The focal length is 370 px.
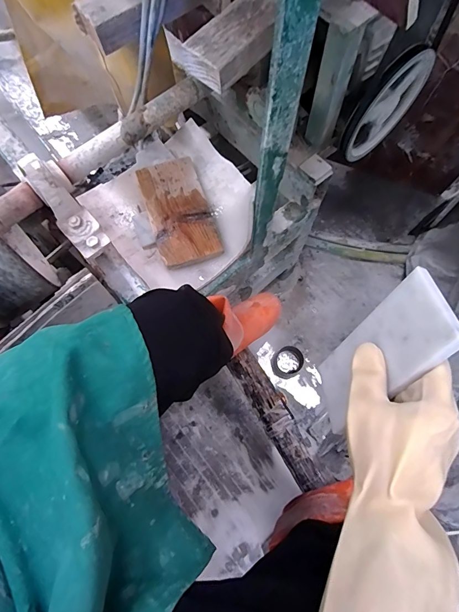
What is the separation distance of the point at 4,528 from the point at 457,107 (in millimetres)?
1188

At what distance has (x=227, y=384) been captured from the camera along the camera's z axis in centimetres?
105.1

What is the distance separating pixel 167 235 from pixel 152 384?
43.3 cm

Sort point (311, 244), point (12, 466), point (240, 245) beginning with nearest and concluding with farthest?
point (12, 466)
point (240, 245)
point (311, 244)

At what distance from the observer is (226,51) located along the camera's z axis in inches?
17.56

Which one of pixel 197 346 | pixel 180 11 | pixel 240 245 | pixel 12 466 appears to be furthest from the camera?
pixel 240 245

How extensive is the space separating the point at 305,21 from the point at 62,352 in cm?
37.7

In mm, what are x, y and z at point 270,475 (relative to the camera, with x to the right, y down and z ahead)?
(110, 456, 984)

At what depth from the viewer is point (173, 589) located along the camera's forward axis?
32.7 centimetres

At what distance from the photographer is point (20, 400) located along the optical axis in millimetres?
323

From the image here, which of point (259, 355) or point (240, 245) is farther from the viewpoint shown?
point (259, 355)

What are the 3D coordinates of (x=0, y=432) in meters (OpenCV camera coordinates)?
(-0.197, 0.109, 0.313)

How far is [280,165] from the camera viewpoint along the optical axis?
526 millimetres

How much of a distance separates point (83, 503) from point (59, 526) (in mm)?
49

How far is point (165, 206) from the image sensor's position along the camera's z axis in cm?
74.4

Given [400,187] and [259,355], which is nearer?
[259,355]

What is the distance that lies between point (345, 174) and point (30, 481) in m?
1.234

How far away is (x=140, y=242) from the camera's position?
0.746 m

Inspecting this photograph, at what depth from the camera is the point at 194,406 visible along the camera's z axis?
3.401 ft

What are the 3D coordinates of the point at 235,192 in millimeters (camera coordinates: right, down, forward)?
(13, -238, 767)

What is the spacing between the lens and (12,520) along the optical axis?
0.973ft

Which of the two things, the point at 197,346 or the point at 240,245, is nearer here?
the point at 197,346

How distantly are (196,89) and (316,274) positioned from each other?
70.2 cm
